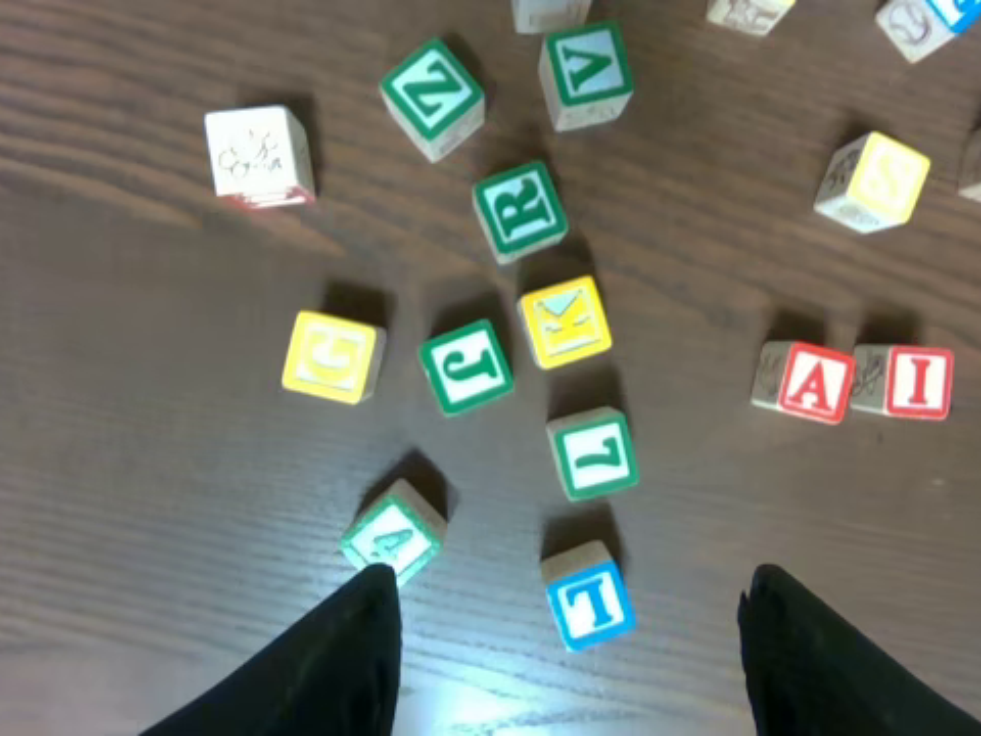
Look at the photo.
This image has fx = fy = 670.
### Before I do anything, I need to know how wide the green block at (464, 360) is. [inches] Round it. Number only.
1

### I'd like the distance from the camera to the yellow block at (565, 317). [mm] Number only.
261

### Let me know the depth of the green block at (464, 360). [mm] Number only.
257

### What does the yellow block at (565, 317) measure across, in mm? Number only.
31

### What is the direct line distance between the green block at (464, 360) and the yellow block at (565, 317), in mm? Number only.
42

